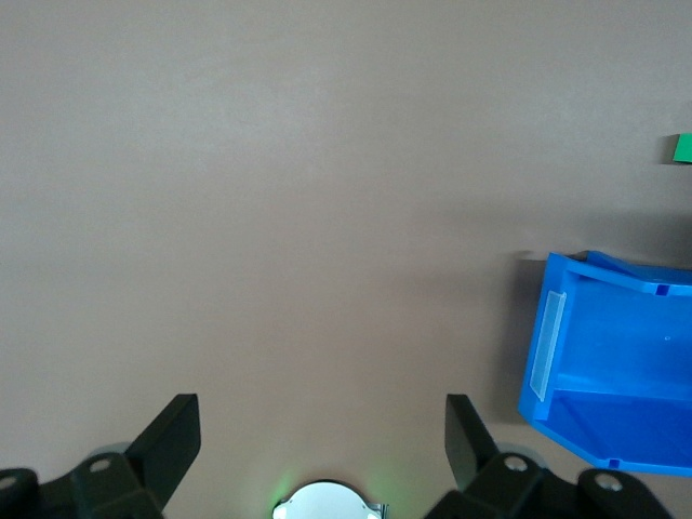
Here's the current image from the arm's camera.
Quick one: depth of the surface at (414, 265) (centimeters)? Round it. roughly 61 cm
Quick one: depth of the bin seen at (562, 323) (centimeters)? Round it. roughly 55 cm
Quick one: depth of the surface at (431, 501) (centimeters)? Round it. roughly 71 cm
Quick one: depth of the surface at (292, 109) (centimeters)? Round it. roughly 57 cm
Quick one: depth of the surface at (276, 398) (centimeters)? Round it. roughly 68 cm
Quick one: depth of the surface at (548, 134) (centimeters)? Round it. roughly 56 cm
